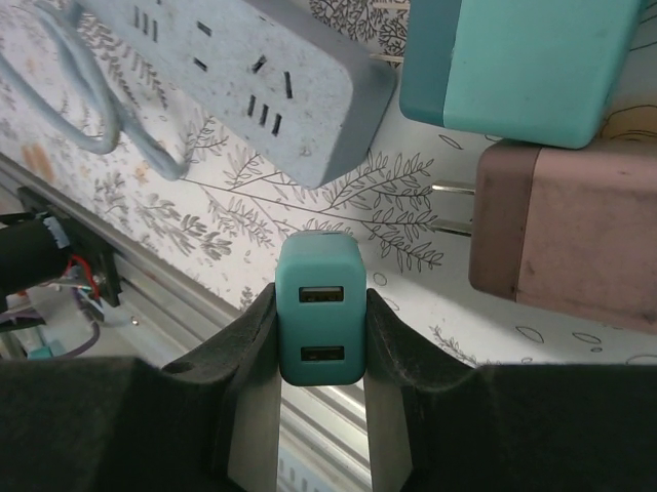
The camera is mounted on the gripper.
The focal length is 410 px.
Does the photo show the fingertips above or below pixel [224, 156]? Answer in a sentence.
In the photo, the fingertips are below pixel [224, 156].
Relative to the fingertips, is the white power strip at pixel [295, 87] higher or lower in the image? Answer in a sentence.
The white power strip at pixel [295, 87] is higher in the image.
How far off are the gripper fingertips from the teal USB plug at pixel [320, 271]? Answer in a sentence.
The distance separating the teal USB plug at pixel [320, 271] from the fingertips is 0.037 m.
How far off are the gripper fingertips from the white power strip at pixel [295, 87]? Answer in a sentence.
The distance separating the white power strip at pixel [295, 87] from the fingertips is 0.073 m.
